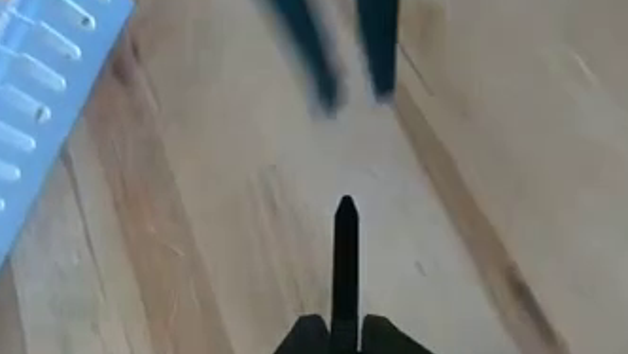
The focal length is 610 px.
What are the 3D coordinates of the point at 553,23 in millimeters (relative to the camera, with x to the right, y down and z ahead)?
(69, -44, 186)

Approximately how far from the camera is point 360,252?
185 mm

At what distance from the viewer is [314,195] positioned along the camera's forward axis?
0.654ft

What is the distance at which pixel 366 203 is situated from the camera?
0.190 m

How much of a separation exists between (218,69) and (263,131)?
0.127ft

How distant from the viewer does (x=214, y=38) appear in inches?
9.73

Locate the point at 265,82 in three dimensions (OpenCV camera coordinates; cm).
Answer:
(-1.8, -3.4, 22.7)

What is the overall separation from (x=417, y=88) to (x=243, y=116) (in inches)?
2.55

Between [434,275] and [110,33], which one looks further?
[110,33]

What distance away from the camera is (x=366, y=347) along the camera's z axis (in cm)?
8.8

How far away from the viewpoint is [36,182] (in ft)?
0.847

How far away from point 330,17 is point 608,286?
12.9 centimetres

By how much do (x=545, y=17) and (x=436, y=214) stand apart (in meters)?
0.066

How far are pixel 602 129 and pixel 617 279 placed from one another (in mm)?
41

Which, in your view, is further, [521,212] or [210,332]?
[210,332]

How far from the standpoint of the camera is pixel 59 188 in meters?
0.256

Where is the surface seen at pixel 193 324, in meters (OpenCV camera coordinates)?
(-0.041, 0.050, 0.202)

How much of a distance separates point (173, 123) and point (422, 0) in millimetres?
102

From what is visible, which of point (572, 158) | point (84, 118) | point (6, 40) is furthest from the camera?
point (84, 118)

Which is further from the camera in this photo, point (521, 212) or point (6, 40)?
point (6, 40)

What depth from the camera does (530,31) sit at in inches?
7.40

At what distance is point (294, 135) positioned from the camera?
0.212 meters

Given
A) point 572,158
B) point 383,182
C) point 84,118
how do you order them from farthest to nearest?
1. point 84,118
2. point 383,182
3. point 572,158
